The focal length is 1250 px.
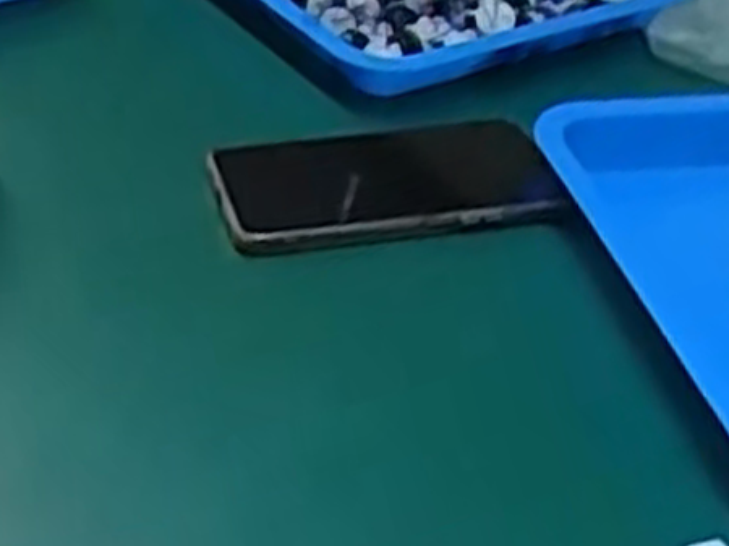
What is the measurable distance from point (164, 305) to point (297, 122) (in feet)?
0.443

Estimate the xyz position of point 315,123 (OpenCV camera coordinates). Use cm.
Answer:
(-2.5, -7.5, 61.9)

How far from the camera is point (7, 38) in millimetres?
690

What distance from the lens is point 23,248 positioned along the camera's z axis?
0.549 m

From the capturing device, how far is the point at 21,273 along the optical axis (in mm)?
536

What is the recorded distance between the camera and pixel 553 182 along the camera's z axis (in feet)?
1.958

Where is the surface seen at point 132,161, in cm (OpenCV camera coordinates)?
(-11.2, -5.4, 59.3)

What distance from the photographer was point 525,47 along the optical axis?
0.704 meters

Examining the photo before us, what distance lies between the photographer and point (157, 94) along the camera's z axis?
0.633m

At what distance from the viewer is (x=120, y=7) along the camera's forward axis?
0.730m

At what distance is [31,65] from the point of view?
660 millimetres

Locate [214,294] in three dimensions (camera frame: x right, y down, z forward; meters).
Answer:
(-0.065, 0.009, 0.542)

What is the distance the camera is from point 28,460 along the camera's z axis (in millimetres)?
463
